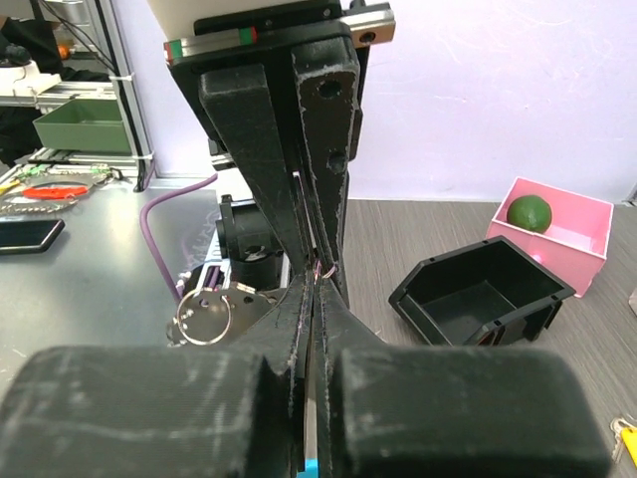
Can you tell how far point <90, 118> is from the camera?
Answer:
Approx. 100.6 centimeters
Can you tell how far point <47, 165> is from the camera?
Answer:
Approx. 81.1 centimeters
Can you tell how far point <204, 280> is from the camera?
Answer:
Approx. 56.2 centimeters
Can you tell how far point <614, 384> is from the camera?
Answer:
Approx. 44.1 centimeters
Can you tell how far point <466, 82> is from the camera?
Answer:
Approx. 67.2 centimeters
